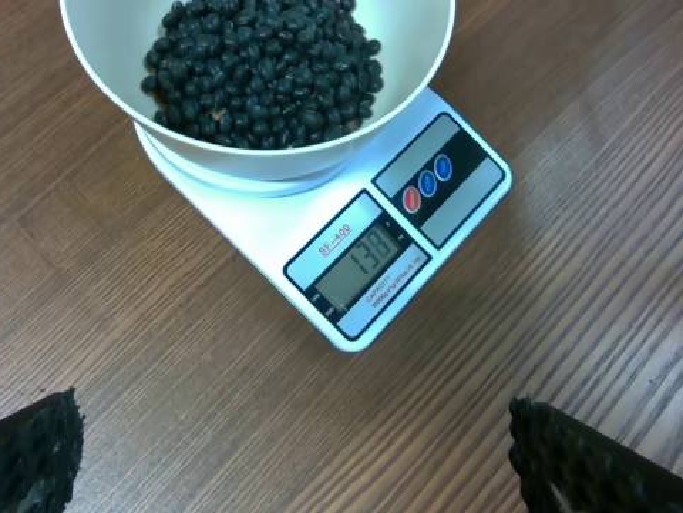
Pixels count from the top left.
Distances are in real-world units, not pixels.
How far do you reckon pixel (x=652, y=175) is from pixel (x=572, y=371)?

5.8 in or so.

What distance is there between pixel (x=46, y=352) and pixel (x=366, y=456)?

It comes to 7.3 in.

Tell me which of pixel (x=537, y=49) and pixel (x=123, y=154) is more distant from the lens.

Pixel (x=537, y=49) lies farther out.

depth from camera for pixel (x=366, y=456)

Somewhere near 10.0 in.

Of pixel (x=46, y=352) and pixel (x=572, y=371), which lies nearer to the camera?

Pixel (x=46, y=352), I think.

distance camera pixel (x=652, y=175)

Approximately 12.8 in.

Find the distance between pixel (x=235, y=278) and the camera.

Somewhere near 10.4 in.

